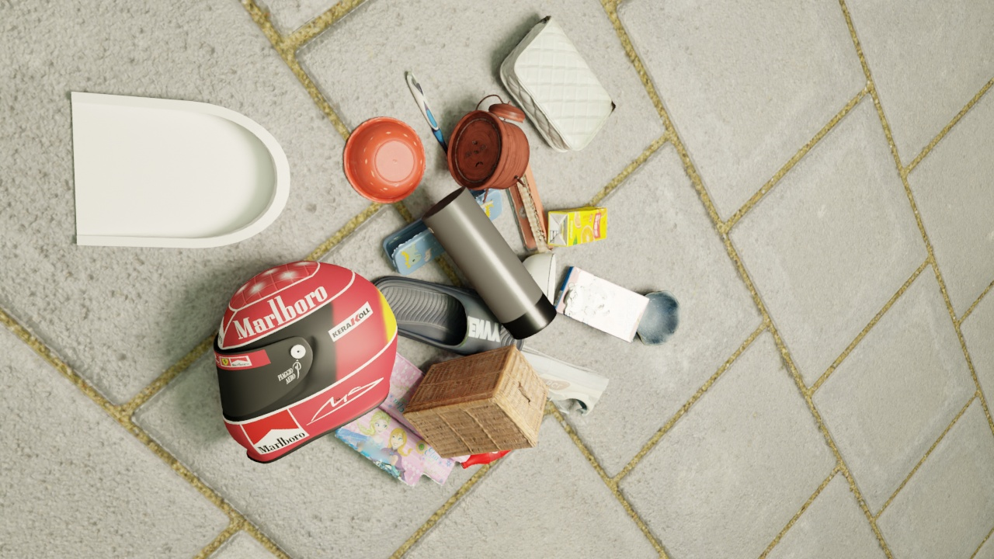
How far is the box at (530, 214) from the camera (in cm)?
119.4
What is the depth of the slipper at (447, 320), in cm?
111.5
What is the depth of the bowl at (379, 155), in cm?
106.6
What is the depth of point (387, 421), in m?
1.140
